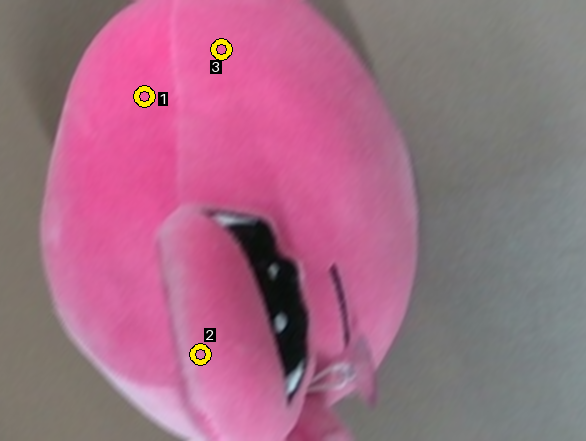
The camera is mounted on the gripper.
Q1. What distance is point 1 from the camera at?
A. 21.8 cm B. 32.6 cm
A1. A.

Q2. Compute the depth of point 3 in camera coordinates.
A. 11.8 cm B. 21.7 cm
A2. B.

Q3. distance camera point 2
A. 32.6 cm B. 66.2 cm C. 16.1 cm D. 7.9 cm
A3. C.

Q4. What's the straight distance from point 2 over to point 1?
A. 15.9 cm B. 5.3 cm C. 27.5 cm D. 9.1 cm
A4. D.

